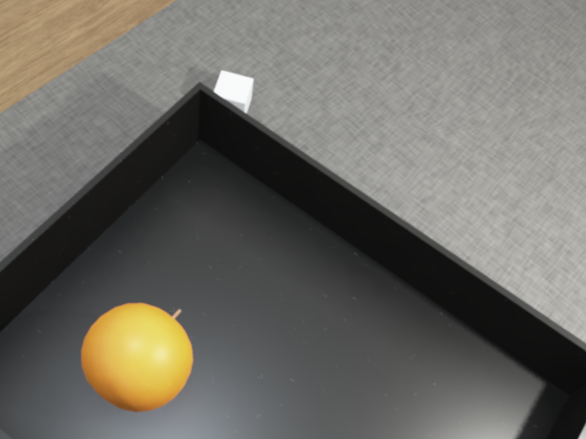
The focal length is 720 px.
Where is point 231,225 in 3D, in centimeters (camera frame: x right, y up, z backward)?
(-5.3, -0.5, -62.1)

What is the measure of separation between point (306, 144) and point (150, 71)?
167mm

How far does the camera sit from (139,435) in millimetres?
527

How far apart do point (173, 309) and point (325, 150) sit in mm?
210

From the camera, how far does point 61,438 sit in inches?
20.49

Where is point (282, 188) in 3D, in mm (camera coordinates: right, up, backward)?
(-9, 27, -630)

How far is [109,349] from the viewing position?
481mm

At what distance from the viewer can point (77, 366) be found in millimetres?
547

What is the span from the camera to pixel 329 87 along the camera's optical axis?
28.03 inches

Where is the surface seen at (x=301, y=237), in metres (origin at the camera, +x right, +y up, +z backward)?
(0.007, -0.016, -0.623)

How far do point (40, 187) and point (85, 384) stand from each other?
18.1cm

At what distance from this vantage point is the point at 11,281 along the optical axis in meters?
0.523

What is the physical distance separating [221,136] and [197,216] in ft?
0.242

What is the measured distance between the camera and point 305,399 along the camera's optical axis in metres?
0.554

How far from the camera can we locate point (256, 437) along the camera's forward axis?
21.10 inches

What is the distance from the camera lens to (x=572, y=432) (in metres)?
0.510

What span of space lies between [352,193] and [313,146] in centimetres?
12.1
